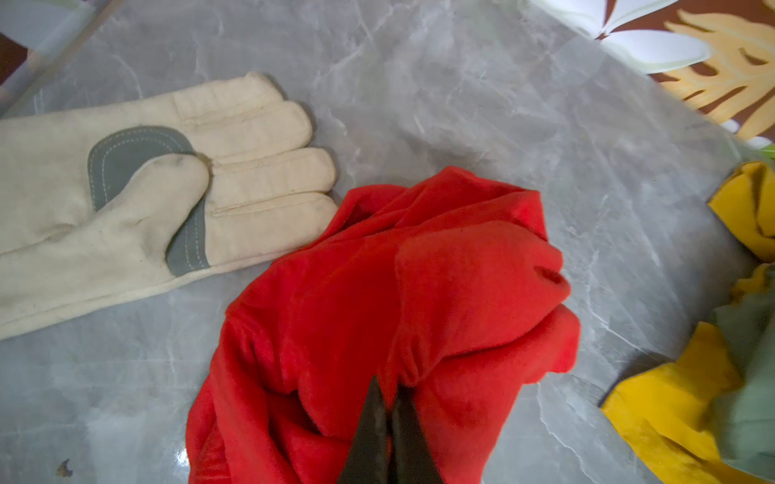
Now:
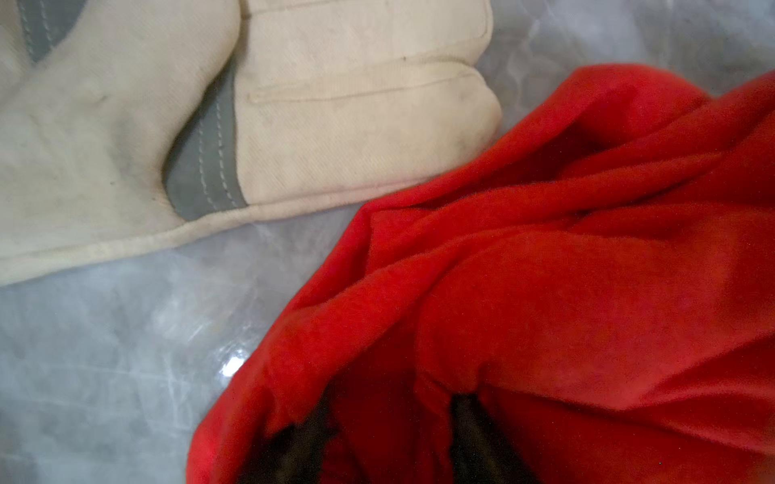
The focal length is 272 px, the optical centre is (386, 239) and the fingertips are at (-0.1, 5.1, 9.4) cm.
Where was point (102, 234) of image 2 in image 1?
[130, 286]
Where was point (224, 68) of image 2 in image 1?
[199, 200]
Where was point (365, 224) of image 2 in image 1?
[277, 267]
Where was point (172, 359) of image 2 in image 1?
[172, 348]
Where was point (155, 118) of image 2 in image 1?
[165, 229]
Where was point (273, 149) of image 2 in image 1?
[224, 238]
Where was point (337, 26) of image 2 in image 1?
[258, 178]
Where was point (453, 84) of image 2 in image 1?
[314, 203]
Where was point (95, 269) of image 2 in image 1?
[123, 306]
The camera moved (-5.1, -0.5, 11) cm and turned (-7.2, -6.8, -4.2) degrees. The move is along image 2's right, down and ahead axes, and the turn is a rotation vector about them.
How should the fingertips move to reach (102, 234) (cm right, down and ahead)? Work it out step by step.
Match in image 1: (130, 286)
Lens distortion: small
With the camera's turn undone = (130, 286) rotated by (7.2, 6.8, 4.2) degrees = (186, 233)
Parallax in x = 186 − 102 = 84 px
Pixels from centre = 186 − 386 = -200 px
Depth = (focal length × move right − pixels from centre × move ahead) / parallax = (272 × (-5.1) − (-200) × 11) / 84 = (-1387.2 − (-2200)) / 84 = 812.8 / 84 = 9.7 cm
Right of the camera = (x − centre x) × depth / focal length = (102 − 386) × 9.7 / 272 = -10.1 cm
Down from the camera = (y − centre y) × depth / focal length = (234 − 239) × 9.7 / 272 = -0.2 cm
Offset = (right, down, depth) − fingertips = (-10.1, -0.2, 9.7) − (-0.1, 5.1, 9.4) = (-10.0, -5.3, 0.3) cm
Between the fingers? no
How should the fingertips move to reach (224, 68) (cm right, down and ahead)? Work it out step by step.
Match in image 1: (199, 200)
Lens distortion: small
With the camera's turn undone = (199, 200) rotated by (7.2, 6.8, 4.2) degrees = (243, 156)
Parallax in y = 156 − 68 = 88 px
Pixels from centre = 156 − 239 = -83 px
Depth = (focal length × move down − pixels from centre × move ahead) / parallax = (272 × (-0.5) − (-83) × 11) / 88 = (-136 − (-913)) / 88 = 777 / 88 = 8.8 cm
Right of the camera ≈ -5.3 cm
Down from the camera ≈ -5.2 cm
Offset = (right, down, depth) − fingertips = (-5.3, -5.2, 8.8) − (-0.1, 5.1, 9.4) = (-5.2, -10.3, -0.6) cm
Between the fingers? no
